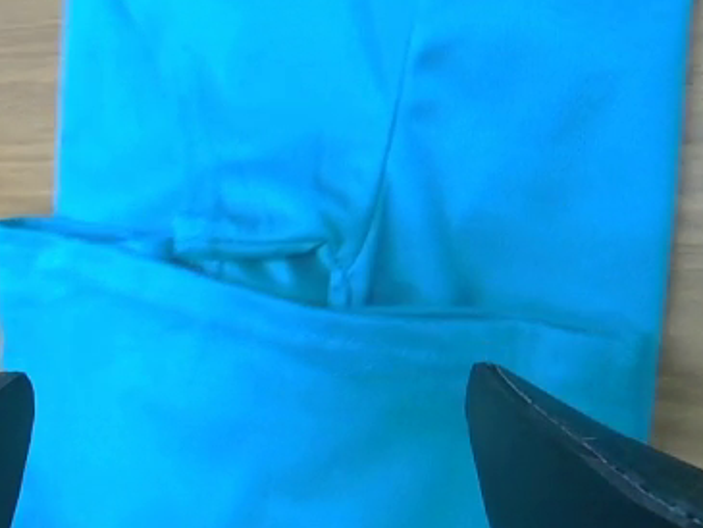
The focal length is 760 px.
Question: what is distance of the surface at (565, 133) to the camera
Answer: 8.2 in

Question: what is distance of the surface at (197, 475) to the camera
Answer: 10.2 in

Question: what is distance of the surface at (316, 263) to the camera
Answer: 9.4 in

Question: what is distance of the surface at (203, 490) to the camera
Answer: 10.2 in

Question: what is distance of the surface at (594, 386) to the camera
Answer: 8.0 in

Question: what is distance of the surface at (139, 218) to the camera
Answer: 10.7 in

